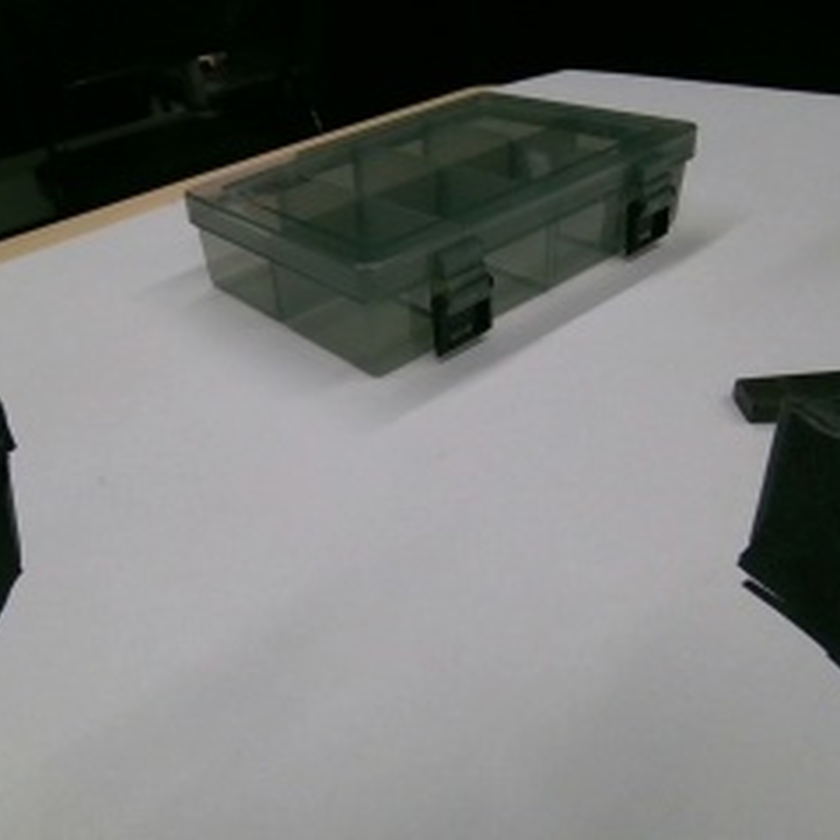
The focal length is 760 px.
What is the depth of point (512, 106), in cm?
40.9
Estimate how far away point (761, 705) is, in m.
0.163
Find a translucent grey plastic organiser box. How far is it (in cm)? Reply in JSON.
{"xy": [393, 236], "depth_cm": 29.3}
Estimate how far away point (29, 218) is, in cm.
165.6
